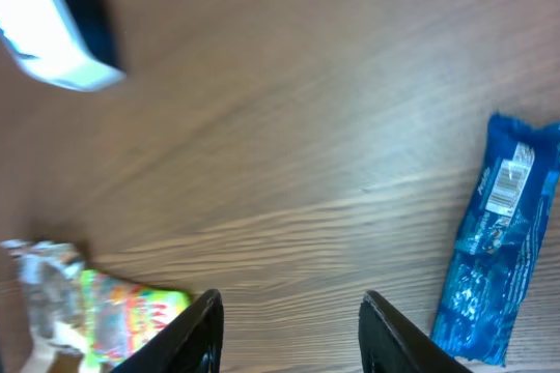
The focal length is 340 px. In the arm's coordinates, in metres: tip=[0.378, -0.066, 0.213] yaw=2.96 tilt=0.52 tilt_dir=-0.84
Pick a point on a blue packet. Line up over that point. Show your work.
Blue packet: at (528, 151)
Spot straight below the gripper: (393, 199)
Gap right in the image ≈ 0.089 m
Gap up in the image ≈ 0.043 m
Image right, in the arm's axes = (cos(yaw), sin(yaw)) = (cos(2.96), sin(2.96)) = (-0.984, 0.181)
Image up, in the arm's axes = (-sin(yaw), cos(yaw)) = (-0.181, -0.984)
Move = gap right × image right + gap up × image up = 0.089 × (-0.984, 0.181) + 0.043 × (-0.181, -0.984) = (-0.095, -0.026) m
Target = tip + move = (0.378, -0.066) + (-0.095, -0.026) = (0.283, -0.092) m
Distance to move = √((-0.095)² + (-0.026)²) = 0.098 m
Already lined up (within 0.02 m)? 0.098 ≥ 0.02, so no
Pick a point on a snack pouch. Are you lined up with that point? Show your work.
Snack pouch: at (132, 310)
Spot straight below the gripper: (393, 199)
Gap right in the image ≈ -0.302 m
Gap up in the image ≈ -0.159 m
Image right, in the arm's axes = (cos(yaw), sin(yaw)) = (cos(2.96), sin(2.96)) = (-0.984, 0.181)
Image up, in the arm's axes = (-sin(yaw), cos(yaw)) = (-0.181, -0.984)
Move = gap right × image right + gap up × image up = -0.302 × (-0.984, 0.181) + (-0.159) × (-0.181, -0.984) = (0.326, 0.102) m
Target = tip + move = (0.378, -0.066) + (0.326, 0.102) = (0.704, 0.036) m
Distance to move = √(0.326² + 0.102²) = 0.342 m
Lined up (within 0.02 m)? 0.342 ≥ 0.02, so no
